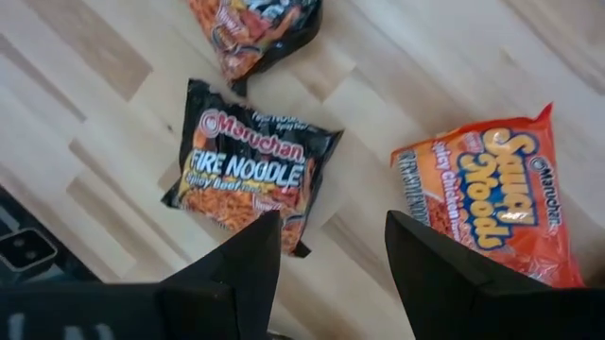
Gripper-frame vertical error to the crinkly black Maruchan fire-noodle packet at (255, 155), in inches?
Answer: It's 0.9 inches down in the gripper's frame.
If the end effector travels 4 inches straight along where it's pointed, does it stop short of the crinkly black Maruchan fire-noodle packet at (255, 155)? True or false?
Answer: True
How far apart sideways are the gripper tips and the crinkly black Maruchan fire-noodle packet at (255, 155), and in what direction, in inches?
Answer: Looks like 2.1 inches to the left.
